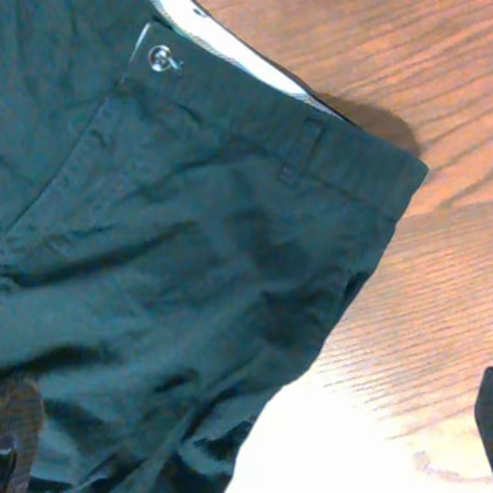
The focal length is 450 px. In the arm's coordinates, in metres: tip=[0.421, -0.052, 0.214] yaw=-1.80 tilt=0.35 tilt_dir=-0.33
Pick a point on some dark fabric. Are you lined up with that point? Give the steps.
Dark fabric: at (108, 223)
Where the gripper would land: (245, 267)
Error right in the picture ≈ -0.097 m
Error up in the picture ≈ 0.031 m
Picture right, in the arm's axes = (cos(yaw), sin(yaw)) = (cos(-1.80), sin(-1.80)) = (-0.227, -0.974)
Picture up, in the arm's axes = (-sin(yaw), cos(yaw)) = (0.974, -0.227)
Move = error right · picture right + error up · picture up = -0.097 · (-0.227, -0.974) + 0.031 · (0.974, -0.227) = (0.052, 0.087) m
Goal = tip + move = (0.421, -0.052) + (0.052, 0.087) = (0.473, 0.035) m
Length of the move = √(0.052² + 0.087²) = 0.101 m
Lined up (within 0.02 m)? 0.101 ≥ 0.02, so no
